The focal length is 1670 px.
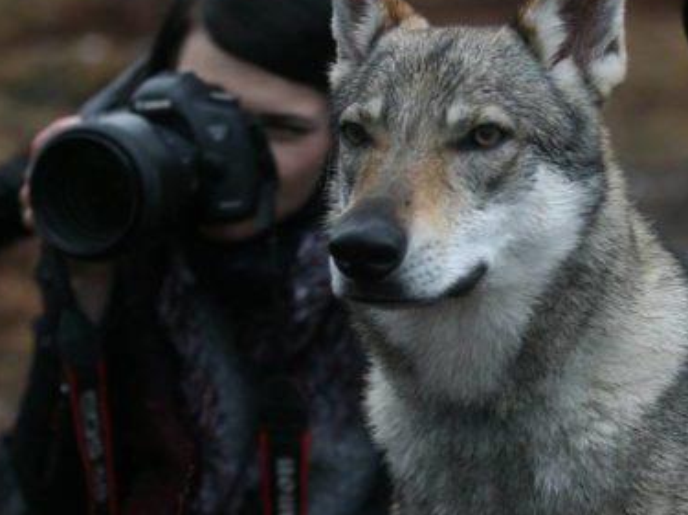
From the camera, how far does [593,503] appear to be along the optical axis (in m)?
2.93

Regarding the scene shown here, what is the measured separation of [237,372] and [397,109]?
115 cm

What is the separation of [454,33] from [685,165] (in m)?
7.98

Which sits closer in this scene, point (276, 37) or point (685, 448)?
point (685, 448)

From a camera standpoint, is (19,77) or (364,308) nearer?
(364,308)

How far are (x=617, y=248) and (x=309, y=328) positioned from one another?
1.09 meters

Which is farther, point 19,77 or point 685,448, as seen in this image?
point 19,77

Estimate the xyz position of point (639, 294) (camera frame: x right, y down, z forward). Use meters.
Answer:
(0.55, 0.07, 3.10)

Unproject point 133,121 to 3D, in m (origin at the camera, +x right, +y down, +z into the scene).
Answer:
(-0.43, -0.27, 3.48)

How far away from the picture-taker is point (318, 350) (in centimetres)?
399

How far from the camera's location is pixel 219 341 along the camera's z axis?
3.93m

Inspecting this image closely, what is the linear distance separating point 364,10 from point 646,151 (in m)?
8.18

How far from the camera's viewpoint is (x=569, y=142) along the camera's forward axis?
3012 millimetres

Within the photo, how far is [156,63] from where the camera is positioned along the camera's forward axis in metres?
4.12

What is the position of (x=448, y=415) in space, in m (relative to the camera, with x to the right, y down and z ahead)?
(0.19, 0.29, 3.04)

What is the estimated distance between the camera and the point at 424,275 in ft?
8.72

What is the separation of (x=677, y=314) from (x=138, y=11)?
13.1 m

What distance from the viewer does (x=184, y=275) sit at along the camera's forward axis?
3956mm

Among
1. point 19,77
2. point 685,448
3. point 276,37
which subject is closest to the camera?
point 685,448

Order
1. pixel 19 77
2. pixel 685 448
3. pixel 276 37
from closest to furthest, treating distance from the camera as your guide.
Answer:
pixel 685 448
pixel 276 37
pixel 19 77

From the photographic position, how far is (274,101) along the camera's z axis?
3.84m

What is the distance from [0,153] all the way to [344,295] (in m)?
8.58

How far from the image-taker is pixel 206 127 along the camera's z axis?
11.7ft
